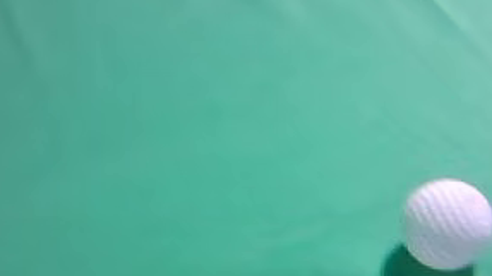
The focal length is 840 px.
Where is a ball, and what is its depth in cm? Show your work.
Location: (450, 215)
Edges: (449, 179), (449, 270)
Size in pixels = 270 - 179 = 91 px
Real size ≈ 3.9 cm
Distance = focal length * real size / size in pixels = 840 * 3.9 / 91 = 36.0 cm
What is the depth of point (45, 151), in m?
0.447
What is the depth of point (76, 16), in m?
0.504
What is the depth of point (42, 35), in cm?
49.8
